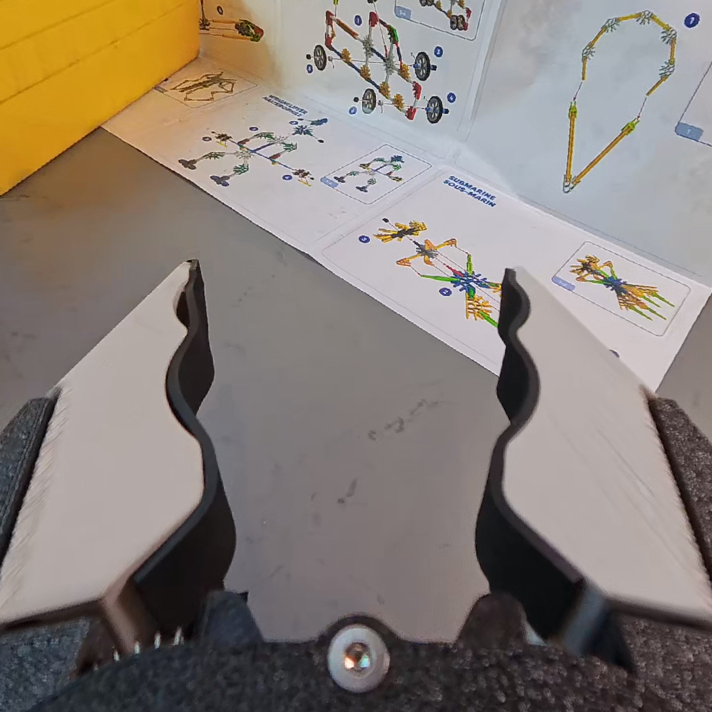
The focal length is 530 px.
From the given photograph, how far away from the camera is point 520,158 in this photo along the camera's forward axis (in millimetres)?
339

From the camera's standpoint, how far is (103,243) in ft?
0.969

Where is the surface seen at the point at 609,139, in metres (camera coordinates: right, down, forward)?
(0.151, -0.130, 0.303)

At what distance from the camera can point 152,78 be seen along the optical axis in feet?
1.371

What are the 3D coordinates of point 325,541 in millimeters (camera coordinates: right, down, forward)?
(-10, 66, 196)

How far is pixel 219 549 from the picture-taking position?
0.076 metres

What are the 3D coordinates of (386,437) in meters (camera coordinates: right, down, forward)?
(0.014, 0.033, 0.227)

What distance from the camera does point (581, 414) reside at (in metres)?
0.087

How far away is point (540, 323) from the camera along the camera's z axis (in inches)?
4.24

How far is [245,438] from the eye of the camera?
221mm

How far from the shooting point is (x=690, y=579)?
0.212ft

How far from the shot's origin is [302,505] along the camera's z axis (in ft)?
0.670
